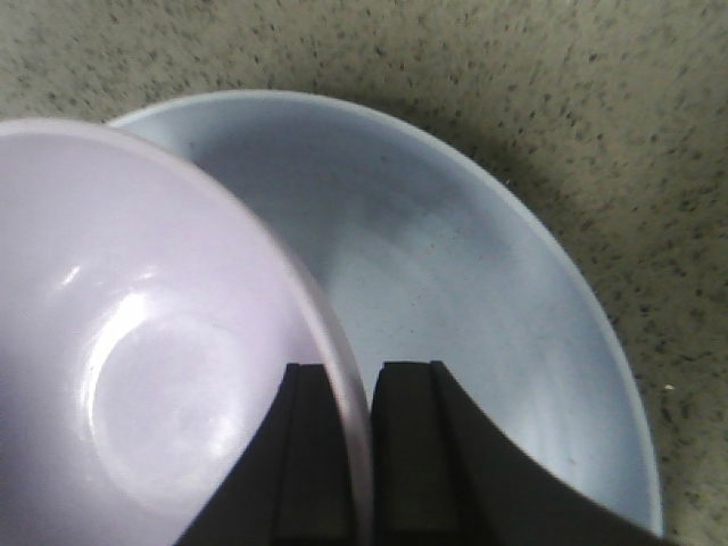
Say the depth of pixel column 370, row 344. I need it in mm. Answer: 174 mm
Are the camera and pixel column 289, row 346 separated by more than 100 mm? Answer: yes
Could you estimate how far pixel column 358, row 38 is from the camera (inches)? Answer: 7.8 in
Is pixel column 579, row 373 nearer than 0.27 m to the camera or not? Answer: yes
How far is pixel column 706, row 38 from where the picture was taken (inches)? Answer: 6.9 in
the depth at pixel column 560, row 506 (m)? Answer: 0.071 m
